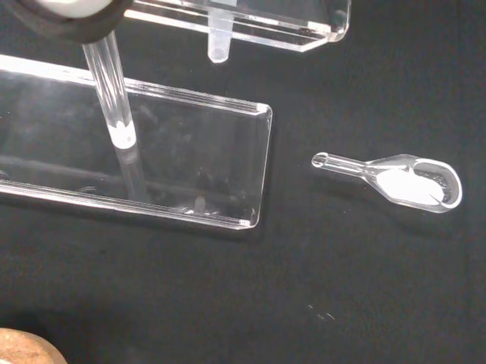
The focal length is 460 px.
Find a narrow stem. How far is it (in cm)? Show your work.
Location: (323, 161)
Edges: (312, 158), (363, 170)
Apparent span = sqrt((363 - 312)^2 + (170 - 158)^2) = 52 px
Real span ≈ 3.7 cm
Depth = focal length * real span / apparent span = 460 * 3.7 / 52 = 32.7 cm
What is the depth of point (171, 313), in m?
0.286
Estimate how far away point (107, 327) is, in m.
0.279
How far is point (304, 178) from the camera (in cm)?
33.2
